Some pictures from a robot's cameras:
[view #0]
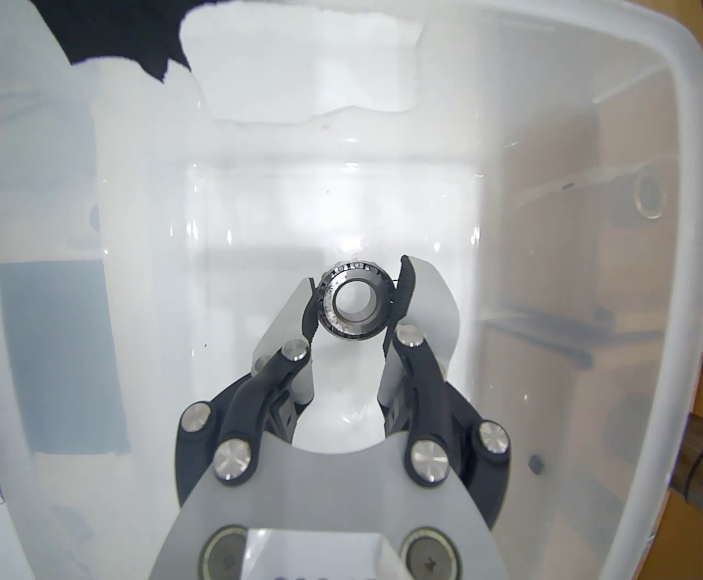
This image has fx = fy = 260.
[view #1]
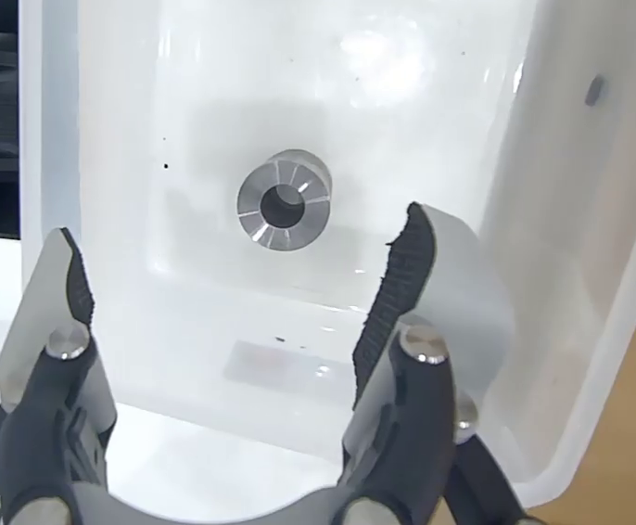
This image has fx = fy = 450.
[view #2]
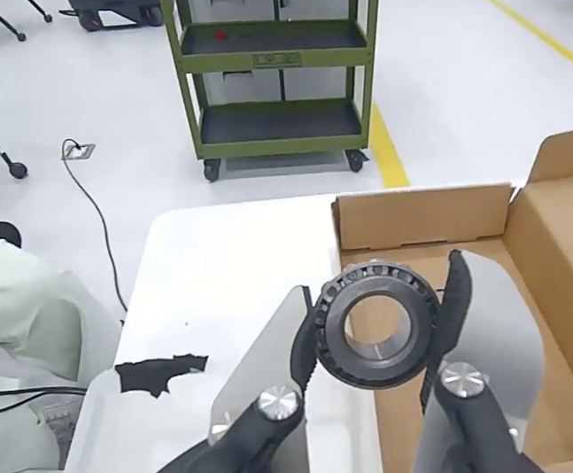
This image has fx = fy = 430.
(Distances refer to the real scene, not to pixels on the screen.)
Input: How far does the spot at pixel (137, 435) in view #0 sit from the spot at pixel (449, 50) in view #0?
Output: Roughly 0.241 m.
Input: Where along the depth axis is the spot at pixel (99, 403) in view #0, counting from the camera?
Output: Roughly 0.152 m.
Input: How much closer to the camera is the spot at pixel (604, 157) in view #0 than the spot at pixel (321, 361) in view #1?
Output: 0.120 m.
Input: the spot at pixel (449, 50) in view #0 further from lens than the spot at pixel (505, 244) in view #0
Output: No.
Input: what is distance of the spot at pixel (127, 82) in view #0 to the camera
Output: Roughly 0.076 m.
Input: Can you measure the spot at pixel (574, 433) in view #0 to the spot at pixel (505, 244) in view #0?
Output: Roughly 0.093 m.
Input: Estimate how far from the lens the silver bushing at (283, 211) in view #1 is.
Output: Roughly 0.179 m.
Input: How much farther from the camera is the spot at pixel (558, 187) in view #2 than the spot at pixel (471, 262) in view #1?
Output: 0.325 m.
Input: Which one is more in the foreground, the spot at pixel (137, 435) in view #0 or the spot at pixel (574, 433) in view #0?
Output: The spot at pixel (574, 433) in view #0.
